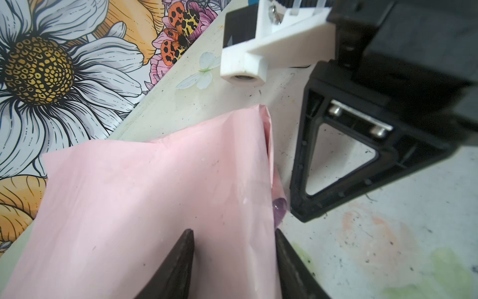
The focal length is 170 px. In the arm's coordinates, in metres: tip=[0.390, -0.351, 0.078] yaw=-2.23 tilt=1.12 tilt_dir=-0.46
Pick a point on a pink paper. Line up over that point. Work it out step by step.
Pink paper: pixel (127, 193)
Where the gripper would land: (231, 241)
Offset right in the picture ≈ -0.070 m
Offset up in the picture ≈ 0.029 m
Picture right, in the arm's axes = (cos(yaw), sin(yaw)) = (cos(-2.23), sin(-2.23)) = (-0.612, -0.790)
Picture up, in the arm's axes = (-sin(yaw), cos(yaw)) = (0.790, -0.612)
Move = offset right × picture right + offset up × picture up = -0.070 × (-0.612, -0.790) + 0.029 × (0.790, -0.612) = (0.066, 0.038) m
New position = tip + move = (0.390, -0.351) + (0.066, 0.038) = (0.456, -0.313) m
Length of the move = √(0.066² + 0.038²) = 0.076 m
Lined up before the move (within 0.02 m)? 0.076 ≥ 0.02, so no
